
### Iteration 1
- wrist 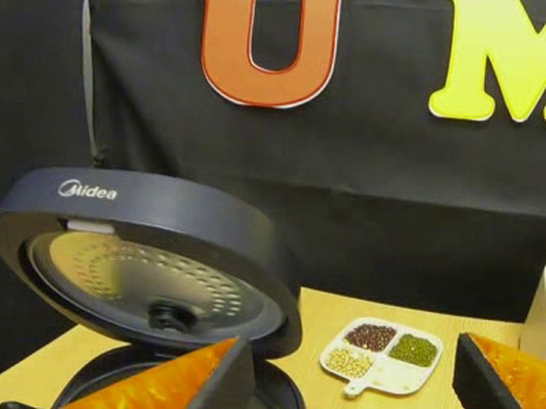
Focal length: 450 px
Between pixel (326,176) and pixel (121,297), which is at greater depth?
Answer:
pixel (326,176)
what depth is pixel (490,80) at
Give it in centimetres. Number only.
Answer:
60.3

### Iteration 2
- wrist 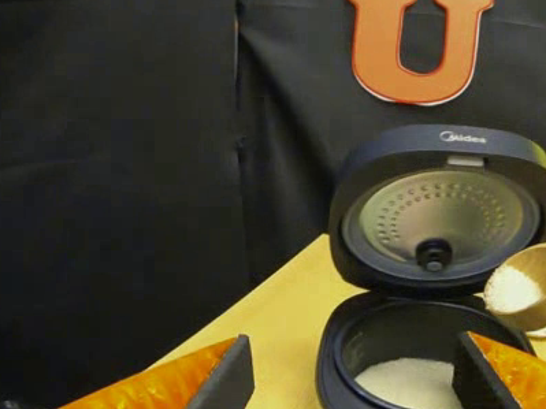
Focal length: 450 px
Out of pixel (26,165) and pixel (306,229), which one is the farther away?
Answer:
pixel (306,229)

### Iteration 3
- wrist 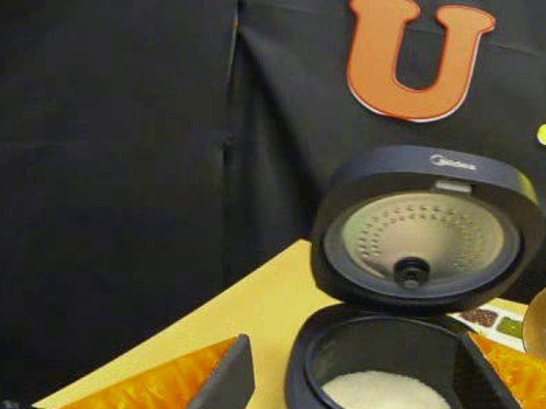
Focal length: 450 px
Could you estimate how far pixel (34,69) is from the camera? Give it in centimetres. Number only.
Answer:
63.4
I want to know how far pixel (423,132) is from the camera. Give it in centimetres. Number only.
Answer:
85.0
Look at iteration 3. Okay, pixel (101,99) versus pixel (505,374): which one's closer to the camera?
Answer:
pixel (505,374)

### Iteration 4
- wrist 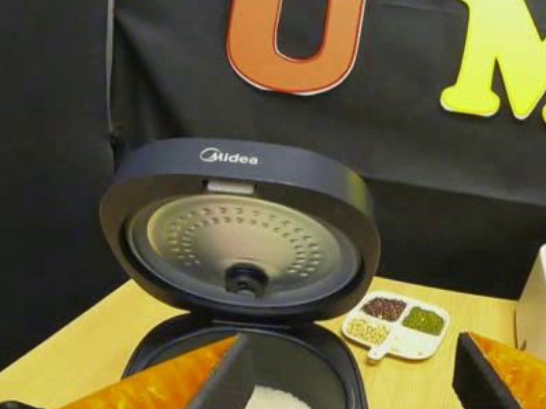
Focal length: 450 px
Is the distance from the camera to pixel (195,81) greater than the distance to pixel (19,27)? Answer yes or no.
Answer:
Yes.
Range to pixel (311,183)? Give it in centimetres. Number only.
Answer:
26.4
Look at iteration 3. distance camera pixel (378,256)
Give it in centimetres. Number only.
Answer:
43.4
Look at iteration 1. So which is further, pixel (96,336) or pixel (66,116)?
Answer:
pixel (66,116)
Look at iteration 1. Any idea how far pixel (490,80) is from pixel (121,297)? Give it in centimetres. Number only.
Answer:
62.0
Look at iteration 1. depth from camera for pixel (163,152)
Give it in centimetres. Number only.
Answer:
87.4
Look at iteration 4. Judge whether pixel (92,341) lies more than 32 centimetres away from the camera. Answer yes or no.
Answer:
Yes.
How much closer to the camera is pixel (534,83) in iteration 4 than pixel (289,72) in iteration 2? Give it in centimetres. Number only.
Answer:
29.2
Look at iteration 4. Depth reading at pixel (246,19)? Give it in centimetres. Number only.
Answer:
78.8
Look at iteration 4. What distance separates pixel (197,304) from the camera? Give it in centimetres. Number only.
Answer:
41.6
